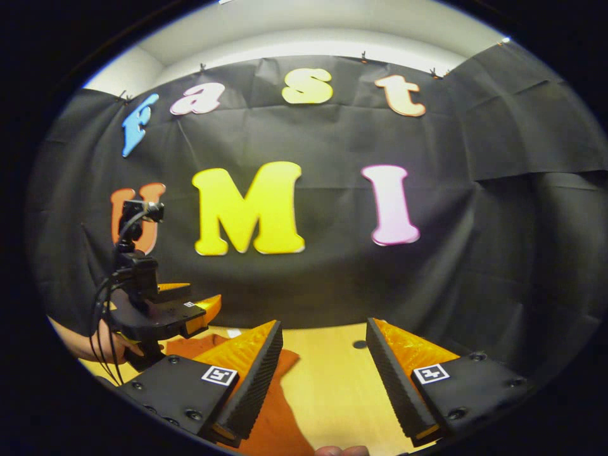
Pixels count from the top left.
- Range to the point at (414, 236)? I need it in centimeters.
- approx. 62.6 cm
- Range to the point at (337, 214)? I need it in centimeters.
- approx. 62.6 cm
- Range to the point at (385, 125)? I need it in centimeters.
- approx. 63.2 cm
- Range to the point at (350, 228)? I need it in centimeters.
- approx. 62.6 cm
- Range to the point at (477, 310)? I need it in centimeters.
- approx. 49.4 cm
